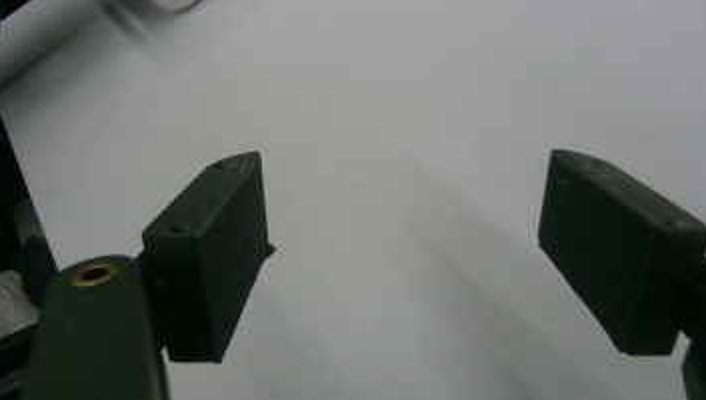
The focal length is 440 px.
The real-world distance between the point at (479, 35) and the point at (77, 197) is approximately 25 centimetres.
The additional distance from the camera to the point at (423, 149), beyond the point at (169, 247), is 12 centimetres.
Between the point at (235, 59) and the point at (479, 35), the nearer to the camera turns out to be the point at (479, 35).
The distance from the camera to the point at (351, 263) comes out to 17 centimetres.
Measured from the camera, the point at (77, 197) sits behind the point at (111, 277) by 19 centimetres.
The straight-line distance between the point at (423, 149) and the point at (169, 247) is 14 centimetres.
